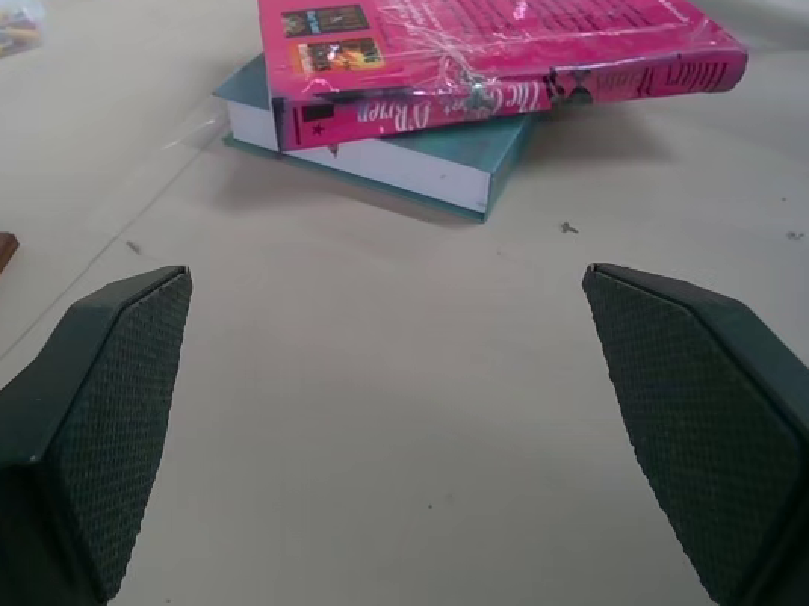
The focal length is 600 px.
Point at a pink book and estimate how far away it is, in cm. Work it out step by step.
Location: (416, 43)
Edge pixels: (266, 61), (696, 7)
Size in the image = √((696 − 266)² + (61 − 7)²) = 433 px
True size ≈ 22.0 cm
Depth = focal length × true size / size in the image = 600 × 22.0 / 433 = 30.5 cm
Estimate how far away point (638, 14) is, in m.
0.30
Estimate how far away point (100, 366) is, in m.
0.07
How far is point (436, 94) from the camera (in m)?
0.27
